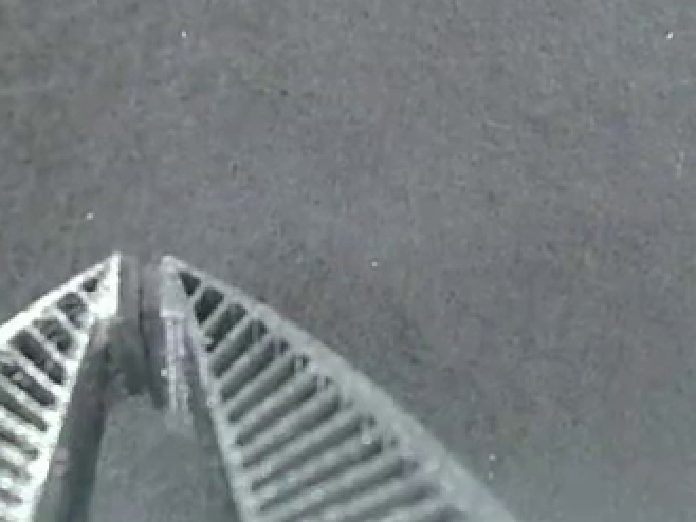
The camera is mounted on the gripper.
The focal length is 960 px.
depth at pixel (227, 161)	7.2 in
depth at pixel (407, 362)	7.5 in
depth at pixel (515, 248)	8.1 in
depth at pixel (328, 315)	7.3 in
depth at pixel (464, 3)	8.4 in
